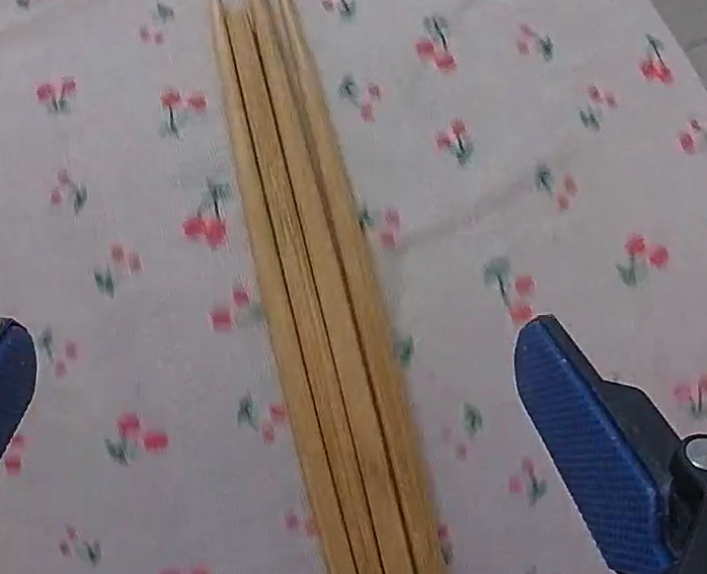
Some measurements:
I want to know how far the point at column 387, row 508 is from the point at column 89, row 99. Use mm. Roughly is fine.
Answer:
~149 millimeters
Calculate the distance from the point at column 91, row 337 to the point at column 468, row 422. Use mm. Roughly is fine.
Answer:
~106 millimeters
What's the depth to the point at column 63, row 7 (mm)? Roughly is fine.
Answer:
~181 millimeters
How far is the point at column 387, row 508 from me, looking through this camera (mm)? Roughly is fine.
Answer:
~157 millimeters
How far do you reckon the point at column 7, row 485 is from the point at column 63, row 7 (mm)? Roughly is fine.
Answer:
~158 millimeters
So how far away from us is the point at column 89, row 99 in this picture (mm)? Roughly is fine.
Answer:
~177 millimeters
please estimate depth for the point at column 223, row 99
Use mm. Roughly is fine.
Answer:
~176 millimeters
